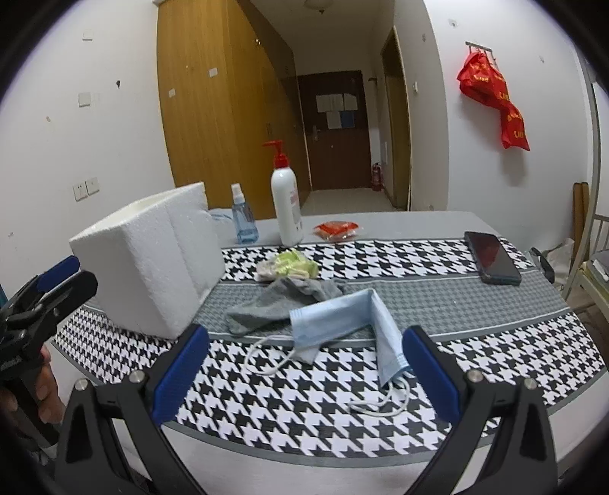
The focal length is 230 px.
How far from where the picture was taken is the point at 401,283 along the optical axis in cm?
30.5

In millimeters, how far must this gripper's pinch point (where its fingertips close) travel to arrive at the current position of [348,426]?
108

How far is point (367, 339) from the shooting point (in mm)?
233

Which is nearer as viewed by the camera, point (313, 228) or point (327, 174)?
point (313, 228)

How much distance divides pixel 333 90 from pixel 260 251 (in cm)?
377.5

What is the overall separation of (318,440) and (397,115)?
2921 mm

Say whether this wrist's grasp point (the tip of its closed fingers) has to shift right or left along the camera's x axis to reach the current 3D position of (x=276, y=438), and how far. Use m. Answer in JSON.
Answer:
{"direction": "left", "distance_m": 0.025}

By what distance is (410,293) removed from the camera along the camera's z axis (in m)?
0.285

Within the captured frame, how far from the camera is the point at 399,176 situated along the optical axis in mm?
2563

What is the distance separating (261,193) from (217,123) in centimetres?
65.7

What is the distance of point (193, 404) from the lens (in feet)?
0.582

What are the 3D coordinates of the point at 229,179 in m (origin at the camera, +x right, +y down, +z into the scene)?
(-0.512, -0.536, 1.450)

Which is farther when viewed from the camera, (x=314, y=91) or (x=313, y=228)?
(x=314, y=91)

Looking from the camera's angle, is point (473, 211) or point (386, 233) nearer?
point (386, 233)

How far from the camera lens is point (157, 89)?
110.6 centimetres

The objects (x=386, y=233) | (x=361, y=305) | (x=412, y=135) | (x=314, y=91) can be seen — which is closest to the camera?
(x=361, y=305)

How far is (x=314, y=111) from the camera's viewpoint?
10.713 feet

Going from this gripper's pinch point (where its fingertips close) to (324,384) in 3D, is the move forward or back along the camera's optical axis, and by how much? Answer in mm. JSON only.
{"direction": "forward", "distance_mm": 63}

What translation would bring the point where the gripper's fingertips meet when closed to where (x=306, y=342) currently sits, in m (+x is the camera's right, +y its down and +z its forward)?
(0.000, 0.044, 0.085)

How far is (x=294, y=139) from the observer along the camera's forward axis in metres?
2.886

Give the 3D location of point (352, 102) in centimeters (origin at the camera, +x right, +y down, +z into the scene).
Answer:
(76.1, -251.0, 308.5)

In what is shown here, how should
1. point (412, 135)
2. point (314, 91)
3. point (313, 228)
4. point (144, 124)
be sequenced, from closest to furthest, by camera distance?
point (313, 228)
point (144, 124)
point (412, 135)
point (314, 91)

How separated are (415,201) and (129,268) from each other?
2.107 meters

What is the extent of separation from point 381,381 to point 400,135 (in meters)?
2.830

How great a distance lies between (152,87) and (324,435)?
1.992m

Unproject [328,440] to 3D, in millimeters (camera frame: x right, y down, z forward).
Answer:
(18, 144, 143)

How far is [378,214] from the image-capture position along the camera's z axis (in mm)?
541
